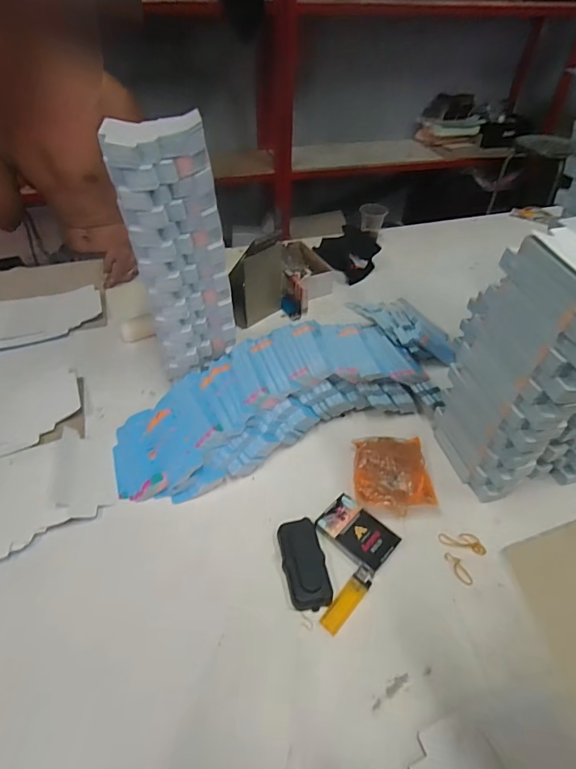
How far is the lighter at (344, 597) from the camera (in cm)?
50.7
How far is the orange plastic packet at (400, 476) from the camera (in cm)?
62.5
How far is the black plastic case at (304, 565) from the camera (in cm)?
53.0
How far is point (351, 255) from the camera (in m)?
0.985
